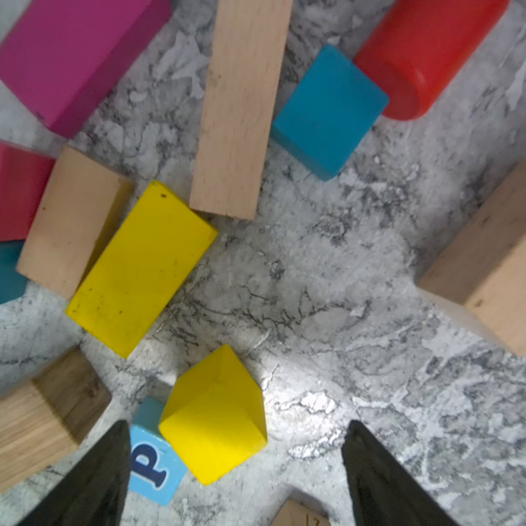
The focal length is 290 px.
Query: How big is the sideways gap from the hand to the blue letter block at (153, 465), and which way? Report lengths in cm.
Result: left: 3.2
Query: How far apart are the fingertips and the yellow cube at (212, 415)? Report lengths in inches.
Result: 0.4
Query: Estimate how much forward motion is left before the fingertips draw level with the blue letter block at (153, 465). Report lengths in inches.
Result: 0.4
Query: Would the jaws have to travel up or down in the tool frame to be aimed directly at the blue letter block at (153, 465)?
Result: down
